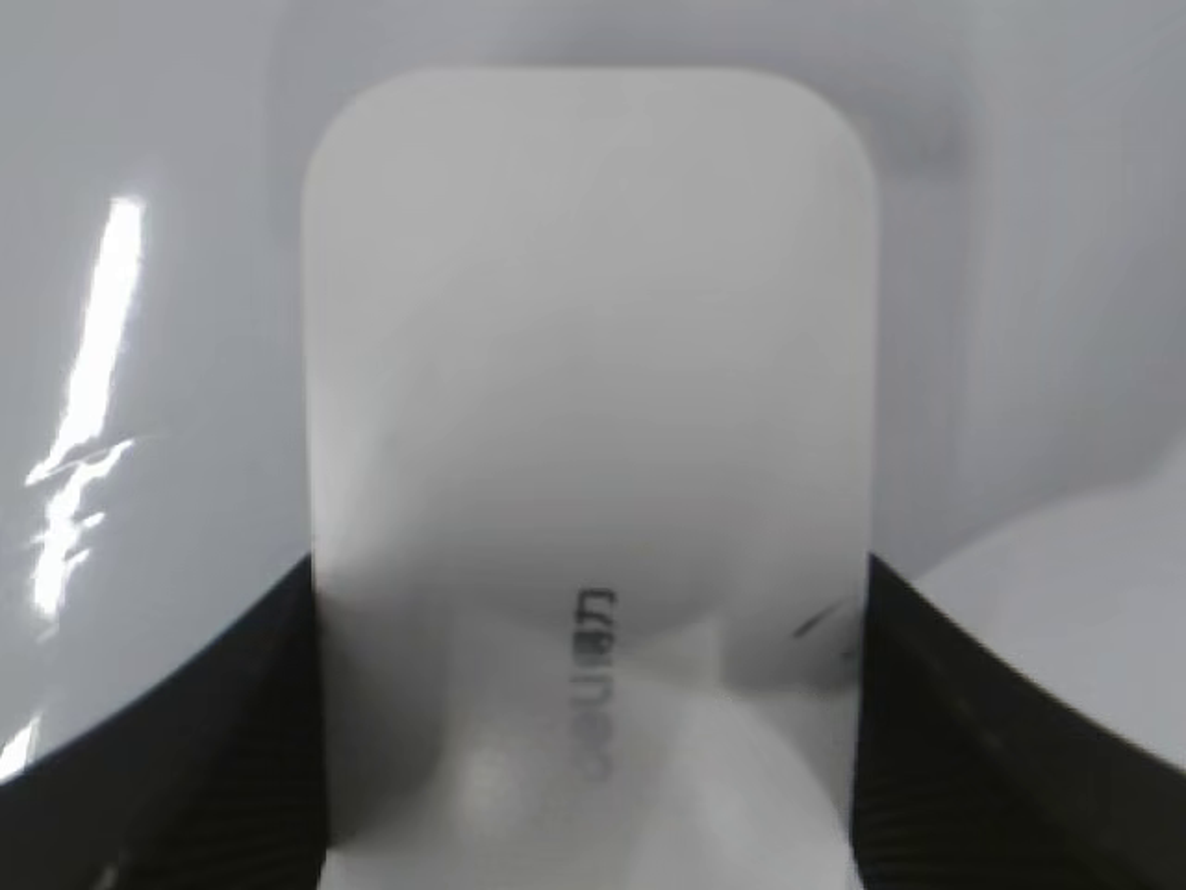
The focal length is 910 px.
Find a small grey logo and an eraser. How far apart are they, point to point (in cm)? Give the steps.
Small grey logo: pixel (597, 683), depth ≈ 10.0 cm
Eraser: pixel (592, 464), depth ≈ 9.7 cm
Offset across the image ≈ 2.4 cm
Depth offset = 10.0 - 9.7 = 0.3 cm
Distance = √(offset across the image² + depth offset²) = √(2.4² + 0.3²) = 2.4 cm
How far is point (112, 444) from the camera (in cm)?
13.6
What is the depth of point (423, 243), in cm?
9.5
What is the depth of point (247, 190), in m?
0.124
